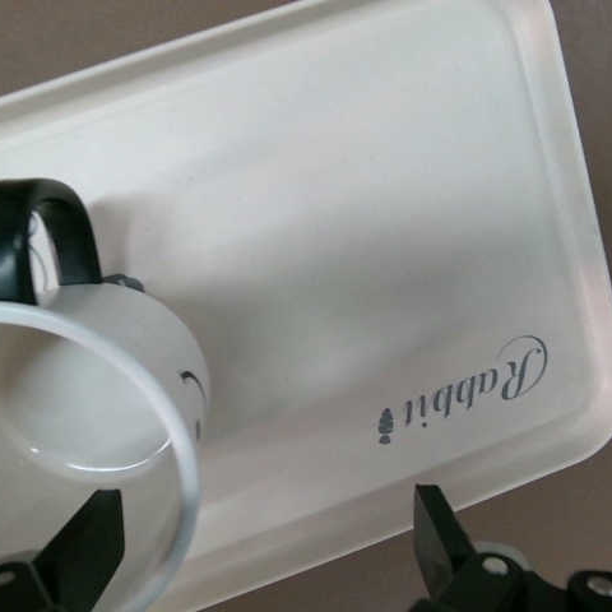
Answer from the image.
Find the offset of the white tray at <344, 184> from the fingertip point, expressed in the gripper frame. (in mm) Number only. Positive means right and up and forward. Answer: 28, 111, 49
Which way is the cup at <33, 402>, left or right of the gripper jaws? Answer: left
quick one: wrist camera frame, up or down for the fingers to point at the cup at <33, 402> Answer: up
